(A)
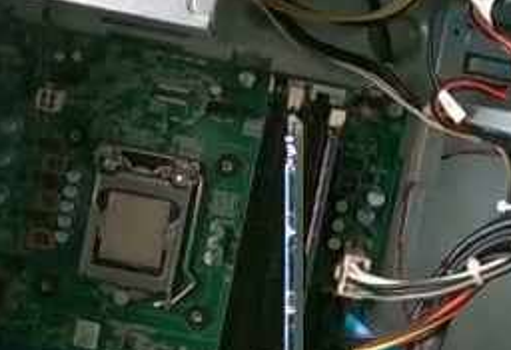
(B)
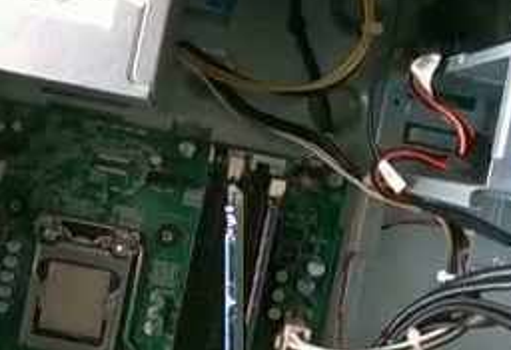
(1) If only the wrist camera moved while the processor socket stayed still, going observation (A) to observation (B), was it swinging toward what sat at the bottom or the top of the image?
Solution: the top
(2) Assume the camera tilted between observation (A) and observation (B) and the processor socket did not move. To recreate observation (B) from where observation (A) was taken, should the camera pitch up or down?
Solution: up
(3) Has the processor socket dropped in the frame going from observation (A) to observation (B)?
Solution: yes
